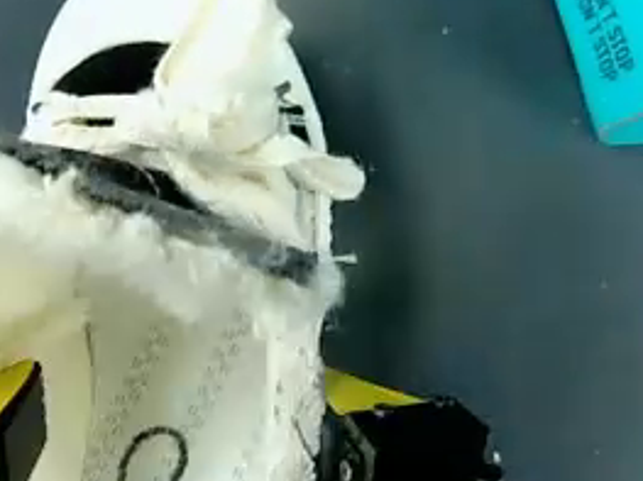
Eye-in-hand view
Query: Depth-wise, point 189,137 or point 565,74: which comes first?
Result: Of point 189,137 and point 565,74, the camera is closer to point 189,137.
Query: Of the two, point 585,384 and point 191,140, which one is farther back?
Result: From the camera's viewpoint, the farther of point 585,384 and point 191,140 is point 585,384.
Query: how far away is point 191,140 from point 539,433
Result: The segment joining point 539,433 and point 191,140 has a length of 19cm.
